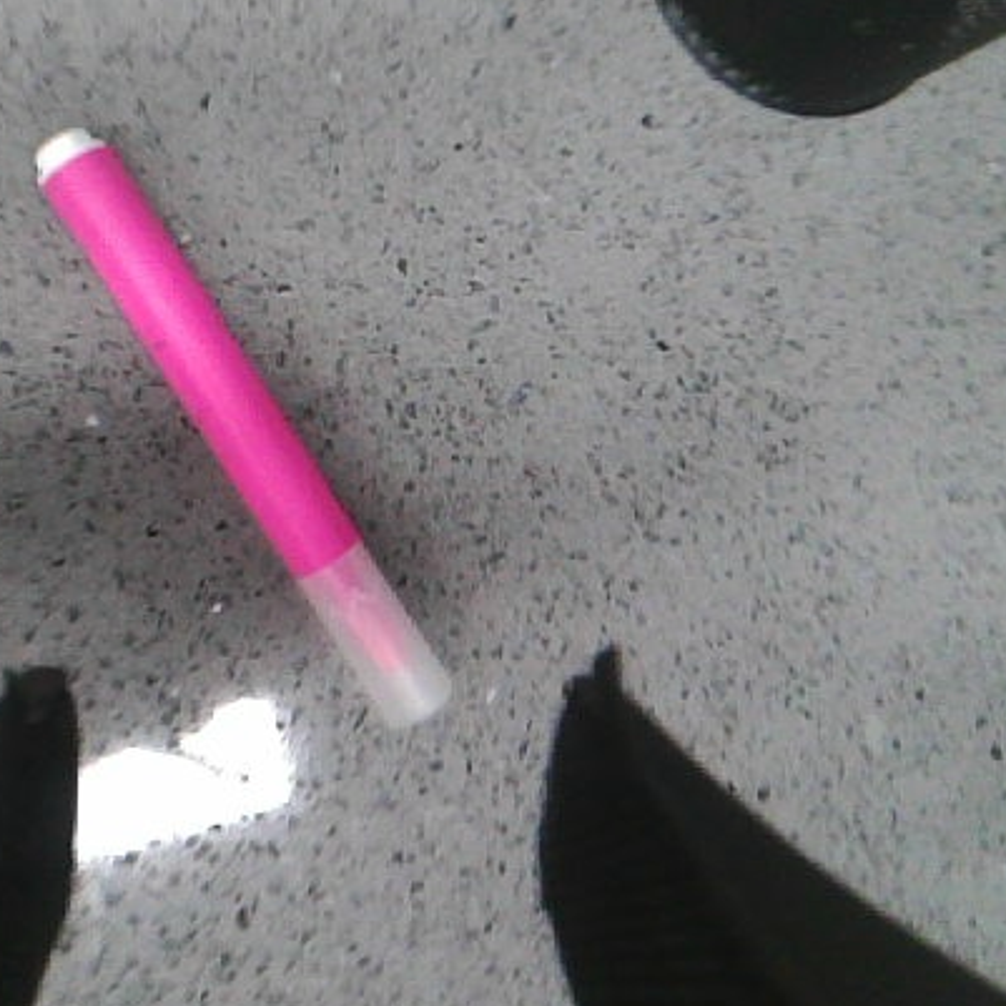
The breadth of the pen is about 1.4 centimetres.
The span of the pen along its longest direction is 13.3 centimetres.
